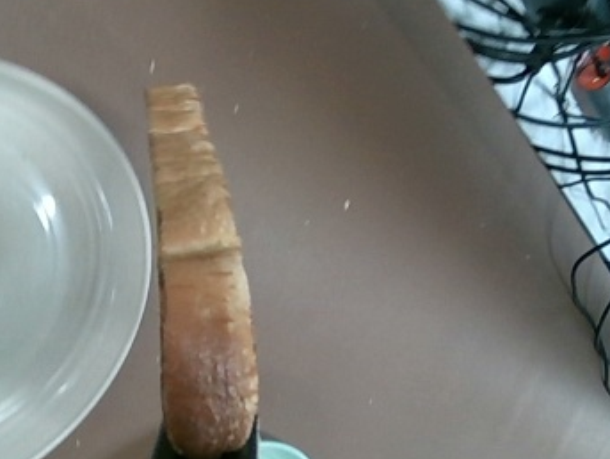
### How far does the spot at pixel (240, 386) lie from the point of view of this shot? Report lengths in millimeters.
Around 126 millimeters.

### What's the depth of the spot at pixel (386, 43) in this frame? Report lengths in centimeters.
Around 45 centimeters.

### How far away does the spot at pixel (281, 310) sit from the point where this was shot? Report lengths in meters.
Around 0.46 meters.

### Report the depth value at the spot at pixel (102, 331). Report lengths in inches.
Around 13 inches.

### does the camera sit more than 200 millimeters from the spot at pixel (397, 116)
Yep.

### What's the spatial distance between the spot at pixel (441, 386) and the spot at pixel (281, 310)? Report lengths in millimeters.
Around 243 millimeters.

